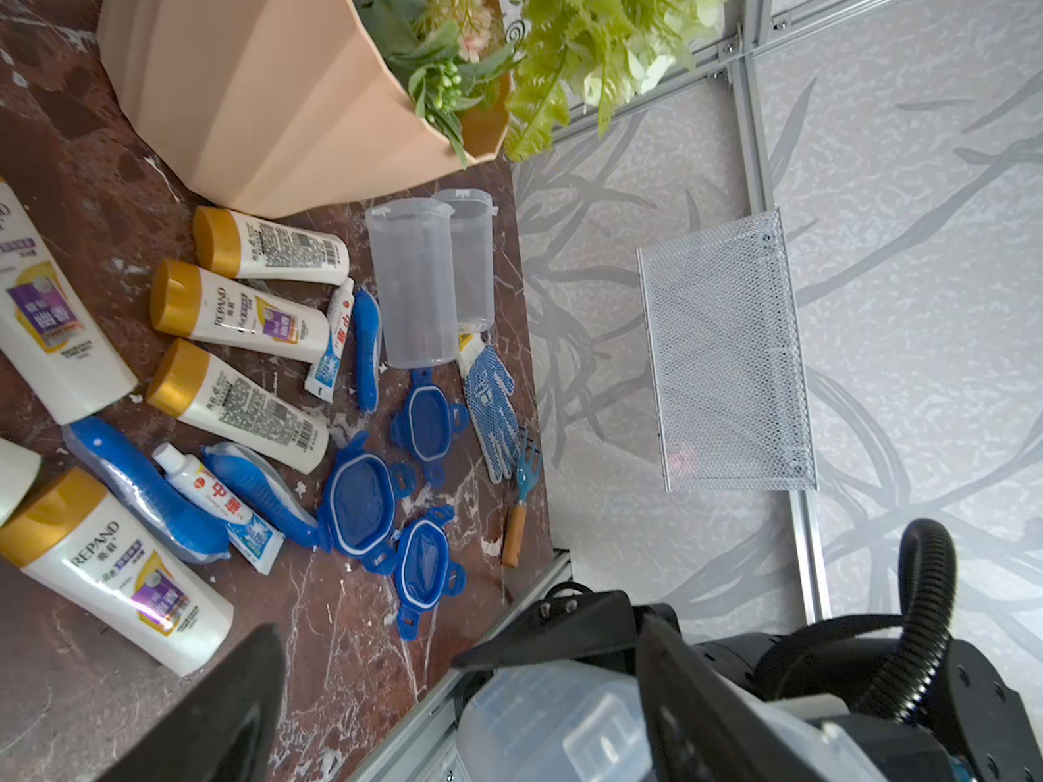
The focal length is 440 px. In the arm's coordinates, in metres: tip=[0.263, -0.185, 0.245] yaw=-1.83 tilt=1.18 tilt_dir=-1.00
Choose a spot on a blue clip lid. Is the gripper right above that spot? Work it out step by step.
Blue clip lid: pixel (432, 420)
Going straight down, the gripper lands at: (55, 584)
Offset right in the picture: about 0.316 m
Offset up in the picture: about 0.134 m
Picture right, in the arm's axes = (cos(yaw), sin(yaw)) = (cos(-1.83), sin(-1.83)) = (-0.256, -0.967)
Picture up, in the arm's axes = (-sin(yaw), cos(yaw)) = (0.967, -0.256)
Move = offset right * picture right + offset up * picture up = 0.316 * (-0.256, -0.967) + 0.134 * (0.967, -0.256) = (0.049, -0.340) m
Target = tip + move = (0.263, -0.185) + (0.049, -0.340) = (0.312, -0.525) m
Distance to move = sqrt(0.049^2 + (-0.340)^2) = 0.344 m
Lined up (within 0.02 m)? 0.344 >= 0.02, so no
